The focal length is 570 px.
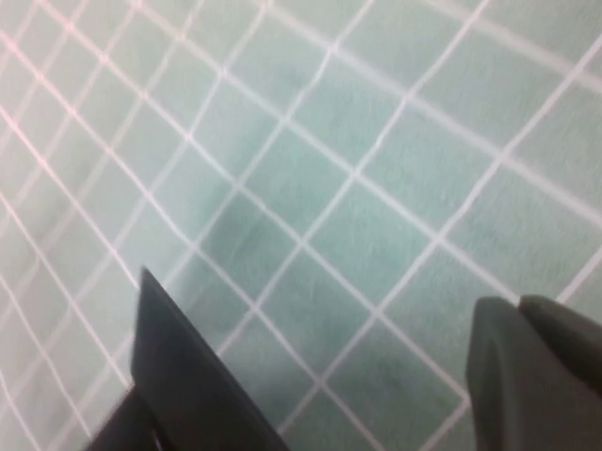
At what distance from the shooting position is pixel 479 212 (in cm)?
23.3

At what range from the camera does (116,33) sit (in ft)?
1.279

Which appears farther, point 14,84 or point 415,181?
point 14,84

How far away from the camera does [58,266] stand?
14.66 inches

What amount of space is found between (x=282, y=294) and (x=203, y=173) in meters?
0.089

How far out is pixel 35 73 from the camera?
0.434 m

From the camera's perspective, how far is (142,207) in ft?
1.119

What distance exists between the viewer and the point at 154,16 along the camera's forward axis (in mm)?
371

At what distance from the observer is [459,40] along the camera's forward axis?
10.03 inches

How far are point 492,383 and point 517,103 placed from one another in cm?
16.3

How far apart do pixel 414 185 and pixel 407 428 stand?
0.102 m

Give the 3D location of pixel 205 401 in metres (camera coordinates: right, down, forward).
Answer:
(-0.035, 0.065, 0.211)

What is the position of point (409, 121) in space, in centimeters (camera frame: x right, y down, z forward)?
(4.9, -4.7, 25.9)

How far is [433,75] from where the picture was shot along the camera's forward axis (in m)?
0.257

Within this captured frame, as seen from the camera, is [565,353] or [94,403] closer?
[565,353]

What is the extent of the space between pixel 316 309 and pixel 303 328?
1.1 centimetres

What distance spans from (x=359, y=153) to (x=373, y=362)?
0.096 meters

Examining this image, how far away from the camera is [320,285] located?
26.5 centimetres

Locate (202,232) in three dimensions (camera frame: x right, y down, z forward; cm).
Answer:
(-5.4, 0.4, 31.1)

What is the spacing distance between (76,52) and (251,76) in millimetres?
167

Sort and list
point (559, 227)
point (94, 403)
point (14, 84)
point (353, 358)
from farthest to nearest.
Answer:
point (14, 84), point (94, 403), point (353, 358), point (559, 227)

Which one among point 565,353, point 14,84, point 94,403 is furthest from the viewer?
point 14,84
